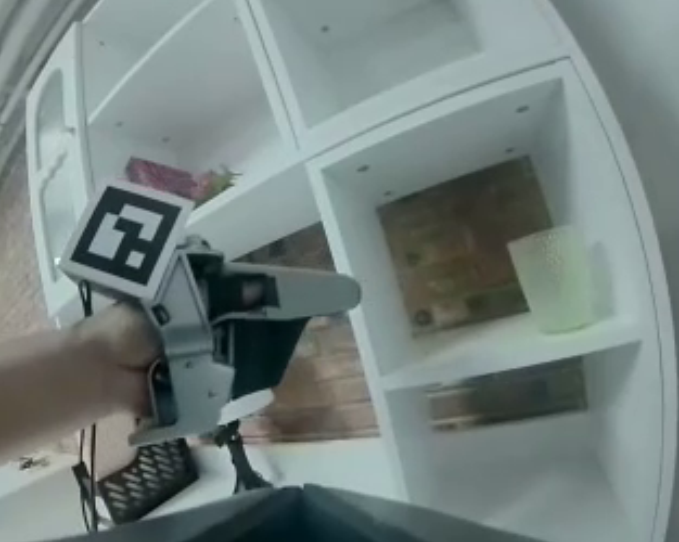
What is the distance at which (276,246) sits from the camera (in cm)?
72.1

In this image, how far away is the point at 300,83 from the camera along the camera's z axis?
15.27 inches

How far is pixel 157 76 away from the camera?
0.51 m

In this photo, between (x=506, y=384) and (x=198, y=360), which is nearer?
(x=198, y=360)

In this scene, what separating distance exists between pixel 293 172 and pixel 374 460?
504 millimetres

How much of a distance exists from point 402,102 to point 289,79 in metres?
0.14

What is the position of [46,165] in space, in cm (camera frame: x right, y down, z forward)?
(-64.8, -26.9, 57.8)

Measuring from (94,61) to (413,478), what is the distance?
3.248 ft

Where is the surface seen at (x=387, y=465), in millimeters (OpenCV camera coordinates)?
(93, 347, 527)

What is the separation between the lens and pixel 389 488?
508 mm

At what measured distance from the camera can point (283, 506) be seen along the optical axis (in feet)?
0.27

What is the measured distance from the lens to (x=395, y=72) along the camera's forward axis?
0.55m

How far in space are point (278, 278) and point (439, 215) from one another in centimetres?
47.1

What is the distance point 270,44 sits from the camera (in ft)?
1.21

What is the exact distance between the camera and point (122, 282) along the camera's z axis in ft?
0.52

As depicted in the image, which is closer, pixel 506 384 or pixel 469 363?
pixel 469 363

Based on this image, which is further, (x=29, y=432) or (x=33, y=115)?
(x=33, y=115)
